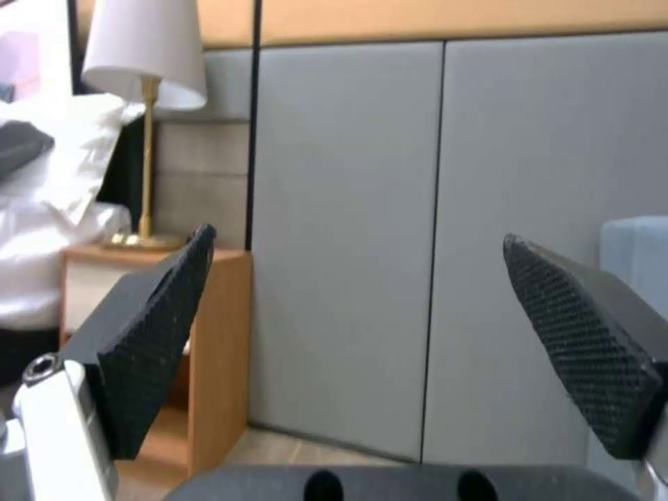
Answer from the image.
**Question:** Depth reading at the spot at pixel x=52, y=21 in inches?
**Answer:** 42.6 inches

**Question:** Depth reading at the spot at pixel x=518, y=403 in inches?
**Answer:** 34.1 inches

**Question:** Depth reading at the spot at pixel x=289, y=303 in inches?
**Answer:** 39.8 inches

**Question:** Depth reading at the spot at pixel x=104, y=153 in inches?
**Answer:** 38.6 inches

